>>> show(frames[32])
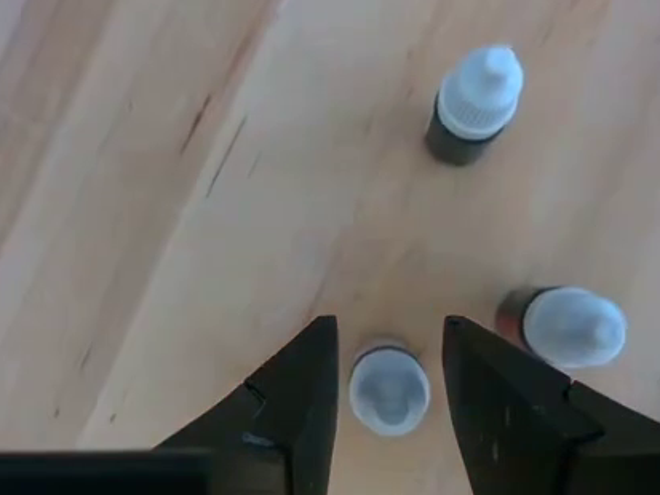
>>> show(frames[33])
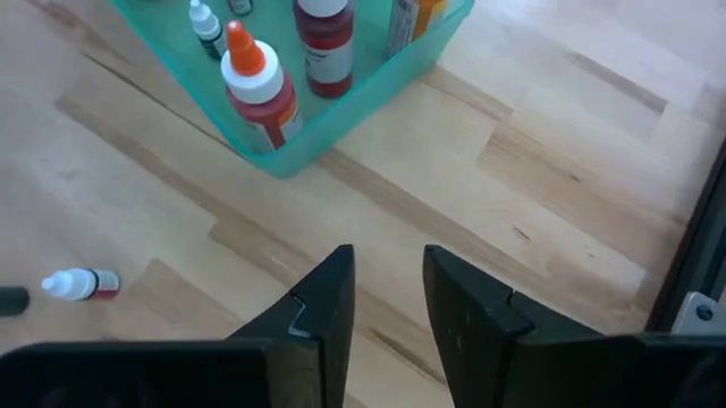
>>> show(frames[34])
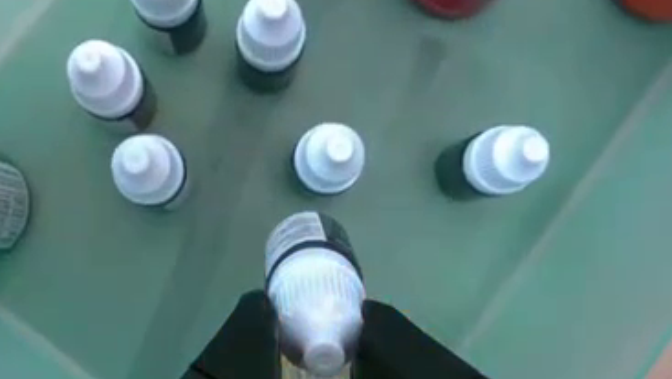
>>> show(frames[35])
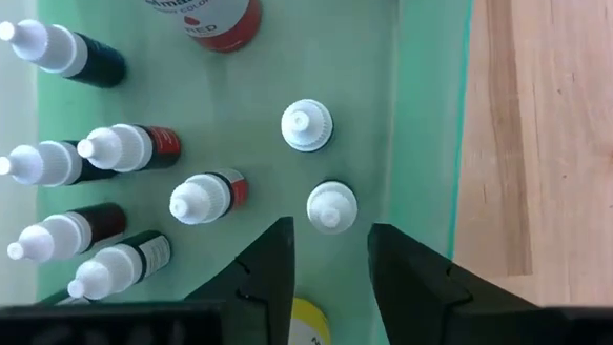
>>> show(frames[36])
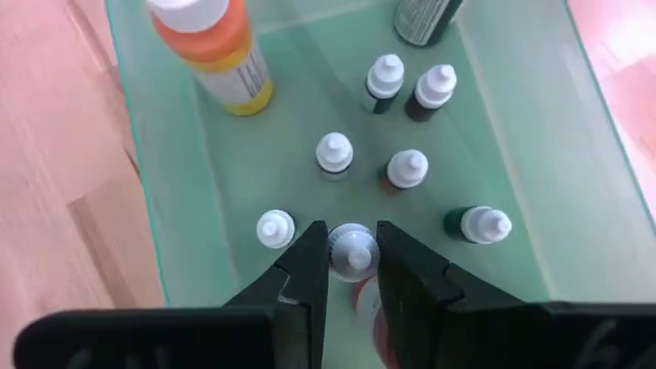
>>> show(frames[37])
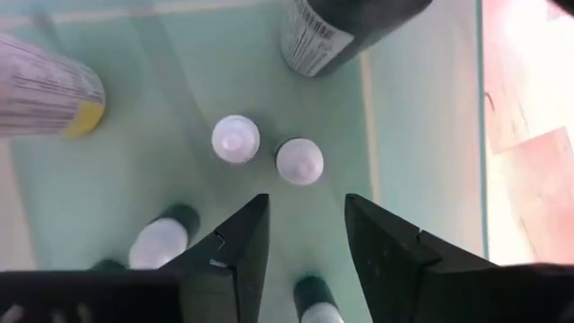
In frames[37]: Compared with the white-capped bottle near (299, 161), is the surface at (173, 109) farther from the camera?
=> yes
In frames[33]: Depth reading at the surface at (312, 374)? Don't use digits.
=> fifty-one millimetres
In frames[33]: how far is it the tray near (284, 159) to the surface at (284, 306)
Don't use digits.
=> one hundred fifty-five millimetres
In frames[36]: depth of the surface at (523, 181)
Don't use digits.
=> one hundred ninety-three millimetres
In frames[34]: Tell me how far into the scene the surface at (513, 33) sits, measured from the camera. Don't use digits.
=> one hundred ninety-nine millimetres
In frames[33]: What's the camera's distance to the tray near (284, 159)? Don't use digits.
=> two hundred fifteen millimetres
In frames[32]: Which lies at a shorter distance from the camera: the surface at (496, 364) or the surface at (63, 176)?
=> the surface at (496, 364)
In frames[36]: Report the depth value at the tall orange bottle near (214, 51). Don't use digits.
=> one hundred twenty-six millimetres
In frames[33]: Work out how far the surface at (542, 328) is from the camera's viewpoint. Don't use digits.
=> sixty-three millimetres
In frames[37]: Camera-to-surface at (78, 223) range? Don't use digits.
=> one hundred thirty-eight millimetres
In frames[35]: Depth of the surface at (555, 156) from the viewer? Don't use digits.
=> one hundred forty-two millimetres
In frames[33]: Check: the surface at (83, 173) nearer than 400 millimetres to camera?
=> yes
